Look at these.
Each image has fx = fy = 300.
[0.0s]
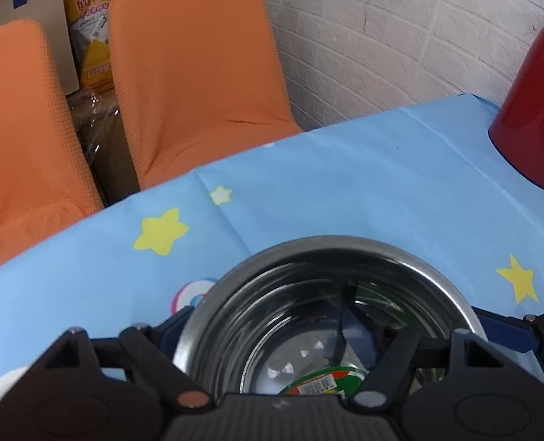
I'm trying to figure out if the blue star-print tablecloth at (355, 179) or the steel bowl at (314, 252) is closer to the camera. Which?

the steel bowl

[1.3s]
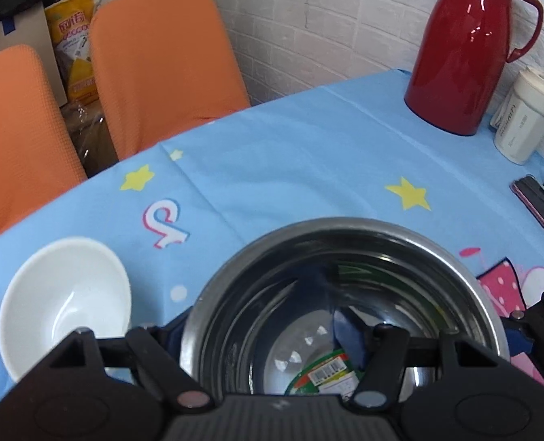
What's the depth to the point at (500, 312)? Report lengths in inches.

8.0in

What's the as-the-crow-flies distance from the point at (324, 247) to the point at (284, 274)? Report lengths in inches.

0.9in

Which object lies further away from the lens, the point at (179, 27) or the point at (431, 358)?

the point at (179, 27)

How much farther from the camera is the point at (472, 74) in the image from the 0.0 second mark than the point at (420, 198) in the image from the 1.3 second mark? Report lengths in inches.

4.2in

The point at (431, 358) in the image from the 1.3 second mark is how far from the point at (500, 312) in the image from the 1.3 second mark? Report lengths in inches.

7.7in

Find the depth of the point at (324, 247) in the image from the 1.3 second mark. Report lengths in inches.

5.3in

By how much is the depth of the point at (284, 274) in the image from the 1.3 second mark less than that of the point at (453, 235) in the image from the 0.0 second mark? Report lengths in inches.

3.0in

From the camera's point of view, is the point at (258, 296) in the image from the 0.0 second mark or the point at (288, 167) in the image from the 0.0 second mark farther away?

the point at (288, 167) in the image from the 0.0 second mark

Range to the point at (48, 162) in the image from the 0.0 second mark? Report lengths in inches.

17.3in

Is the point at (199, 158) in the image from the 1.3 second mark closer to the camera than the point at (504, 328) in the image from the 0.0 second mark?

no

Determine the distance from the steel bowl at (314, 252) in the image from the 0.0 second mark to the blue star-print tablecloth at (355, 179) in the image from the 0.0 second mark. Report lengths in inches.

4.9in

